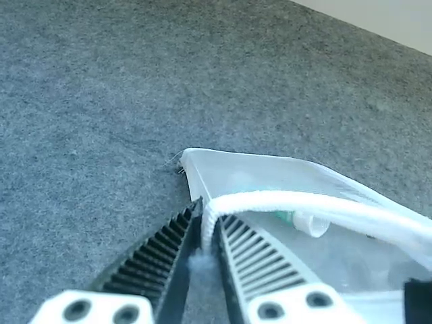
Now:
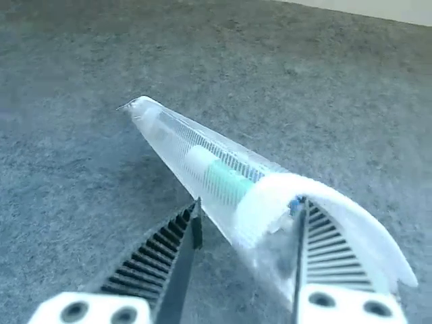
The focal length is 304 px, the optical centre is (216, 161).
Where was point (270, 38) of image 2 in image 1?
[358, 69]
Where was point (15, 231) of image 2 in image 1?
[85, 190]
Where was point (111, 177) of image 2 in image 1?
[179, 165]
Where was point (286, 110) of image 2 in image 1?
[360, 143]
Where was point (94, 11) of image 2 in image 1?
[196, 5]
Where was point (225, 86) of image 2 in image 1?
[303, 105]
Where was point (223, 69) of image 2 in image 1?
[304, 89]
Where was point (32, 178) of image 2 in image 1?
[110, 146]
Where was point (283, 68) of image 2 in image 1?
[365, 102]
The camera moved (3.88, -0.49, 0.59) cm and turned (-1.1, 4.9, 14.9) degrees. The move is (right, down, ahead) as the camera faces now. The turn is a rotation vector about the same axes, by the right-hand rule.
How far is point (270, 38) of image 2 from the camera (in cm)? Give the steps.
Same point in image 1: (358, 69)
Lens distortion: small
Corrected for the turn = (358, 69) rotated by (1.1, -4.9, -14.9) degrees = (301, 36)
Shift in x = 301 - 270 = 31 px
Pixels from centre = 301 - 216 = 85 px
Depth = (focal length * move right - pixels from centre * move ahead) / shift = (304 * 3.88 - 85 * 0.59) / 31 = (1179.52 - 50.15) / 31 = 1129.37 / 31 = 36.4 cm
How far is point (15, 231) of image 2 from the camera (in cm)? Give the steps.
Same point in image 1: (85, 190)
Lens distortion: small
Corrected for the turn = (85, 190) rotated by (1.1, -4.9, -14.9) degrees = (65, 223)
Shift in x = 65 - 15 = 50 px
Pixels from centre = 65 - 216 = -151 px
Depth = (focal length * move right - pixels from centre * move ahead) / shift = (304 * 3.88 - (-151) * 0.59) / 50 = (1179.52 - (-89.09)) / 50 = 1268.61 / 50 = 25.4 cm
